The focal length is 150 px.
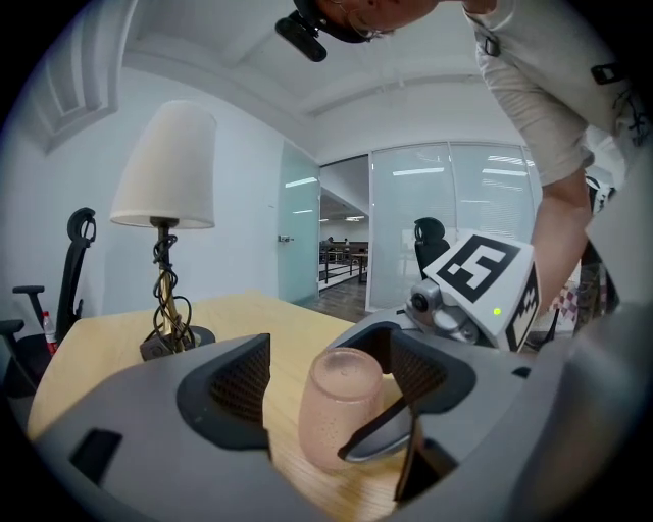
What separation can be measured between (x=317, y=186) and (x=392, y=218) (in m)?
1.36

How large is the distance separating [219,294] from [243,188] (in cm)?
111.9

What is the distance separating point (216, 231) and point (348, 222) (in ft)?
11.41

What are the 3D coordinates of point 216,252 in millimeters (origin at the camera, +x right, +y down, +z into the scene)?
(-1060, -78, 1266)

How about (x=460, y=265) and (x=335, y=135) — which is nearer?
(x=460, y=265)

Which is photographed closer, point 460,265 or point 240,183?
point 460,265

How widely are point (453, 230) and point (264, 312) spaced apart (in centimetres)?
212.0

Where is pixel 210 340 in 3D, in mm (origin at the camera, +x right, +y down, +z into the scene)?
(-200, 135, 206)

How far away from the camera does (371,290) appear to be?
2163 millimetres

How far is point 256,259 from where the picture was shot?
1.65 m

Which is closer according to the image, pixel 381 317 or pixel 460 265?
pixel 460 265

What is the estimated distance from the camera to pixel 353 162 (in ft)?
8.31

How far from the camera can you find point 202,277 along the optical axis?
1156 mm

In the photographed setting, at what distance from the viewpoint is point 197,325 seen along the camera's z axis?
0.27m

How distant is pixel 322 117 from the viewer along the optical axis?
2.27m

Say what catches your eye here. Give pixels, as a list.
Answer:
- lamp (164, 168)

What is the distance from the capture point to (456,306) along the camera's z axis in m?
0.10

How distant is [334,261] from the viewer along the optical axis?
440.3 centimetres
